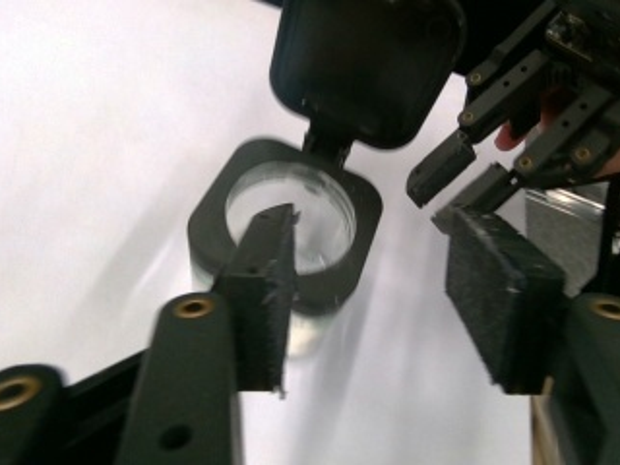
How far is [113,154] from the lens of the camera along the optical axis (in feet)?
0.91

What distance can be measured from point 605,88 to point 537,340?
154 mm

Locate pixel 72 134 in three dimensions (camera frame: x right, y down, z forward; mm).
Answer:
(-153, -63, 278)

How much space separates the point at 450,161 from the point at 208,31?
248 millimetres

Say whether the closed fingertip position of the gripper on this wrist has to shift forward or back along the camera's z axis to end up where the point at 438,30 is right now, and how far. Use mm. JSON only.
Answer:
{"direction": "forward", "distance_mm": 43}

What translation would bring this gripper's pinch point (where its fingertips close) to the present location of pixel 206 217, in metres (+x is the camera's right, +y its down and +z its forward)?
(-0.057, -0.008, 0.062)

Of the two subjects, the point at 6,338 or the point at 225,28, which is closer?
the point at 6,338

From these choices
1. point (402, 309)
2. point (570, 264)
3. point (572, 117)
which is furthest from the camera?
point (570, 264)

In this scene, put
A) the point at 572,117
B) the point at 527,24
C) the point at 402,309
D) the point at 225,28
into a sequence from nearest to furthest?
the point at 572,117, the point at 527,24, the point at 402,309, the point at 225,28

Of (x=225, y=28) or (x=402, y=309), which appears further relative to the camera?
(x=225, y=28)

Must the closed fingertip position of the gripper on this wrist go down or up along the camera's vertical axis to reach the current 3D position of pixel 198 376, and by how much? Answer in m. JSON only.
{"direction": "down", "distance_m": 0.017}

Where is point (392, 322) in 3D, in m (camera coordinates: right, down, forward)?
(0.050, 0.055, 0.254)

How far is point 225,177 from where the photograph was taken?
185mm

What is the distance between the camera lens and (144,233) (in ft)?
0.83

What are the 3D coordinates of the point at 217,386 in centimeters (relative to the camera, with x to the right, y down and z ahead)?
(-1.2, 2.0, 5.6)

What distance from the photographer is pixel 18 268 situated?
9.00 inches

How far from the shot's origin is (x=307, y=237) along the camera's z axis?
188 millimetres

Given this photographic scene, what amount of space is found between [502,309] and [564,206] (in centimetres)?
142.8

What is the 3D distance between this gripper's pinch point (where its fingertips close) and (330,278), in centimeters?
6.0

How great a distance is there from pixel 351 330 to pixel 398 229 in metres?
0.08

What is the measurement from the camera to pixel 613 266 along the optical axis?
16.67 inches

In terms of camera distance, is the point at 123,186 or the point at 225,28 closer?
the point at 123,186

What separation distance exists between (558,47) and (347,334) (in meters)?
0.18

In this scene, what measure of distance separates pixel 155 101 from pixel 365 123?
0.18 m

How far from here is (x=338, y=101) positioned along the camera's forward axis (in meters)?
0.19

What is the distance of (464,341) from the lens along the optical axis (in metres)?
0.26

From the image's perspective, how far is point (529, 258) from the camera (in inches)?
2.96
